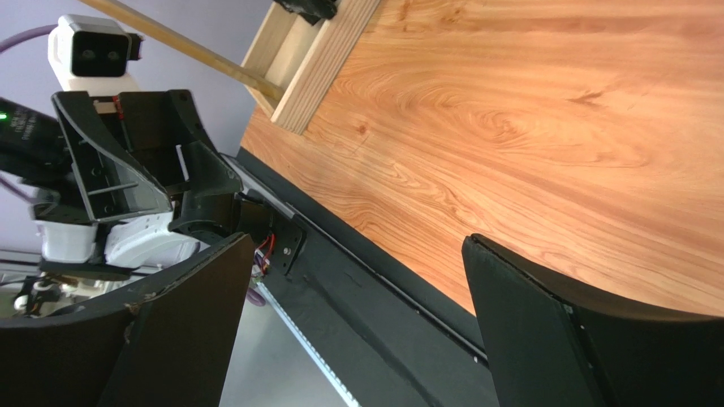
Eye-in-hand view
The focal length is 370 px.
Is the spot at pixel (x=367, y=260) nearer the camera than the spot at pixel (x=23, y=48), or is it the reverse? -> The spot at pixel (x=367, y=260).
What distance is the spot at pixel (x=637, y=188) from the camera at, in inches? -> 10.1 inches.
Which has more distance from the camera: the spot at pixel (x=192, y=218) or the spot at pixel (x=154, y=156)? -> The spot at pixel (x=192, y=218).
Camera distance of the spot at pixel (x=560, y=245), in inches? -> 11.2 inches.
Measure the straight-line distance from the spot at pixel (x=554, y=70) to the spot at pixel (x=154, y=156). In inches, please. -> 14.2 inches.
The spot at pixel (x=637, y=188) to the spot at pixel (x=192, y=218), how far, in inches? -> 17.7 inches.
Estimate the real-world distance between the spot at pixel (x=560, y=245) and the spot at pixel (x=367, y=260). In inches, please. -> 8.1 inches.
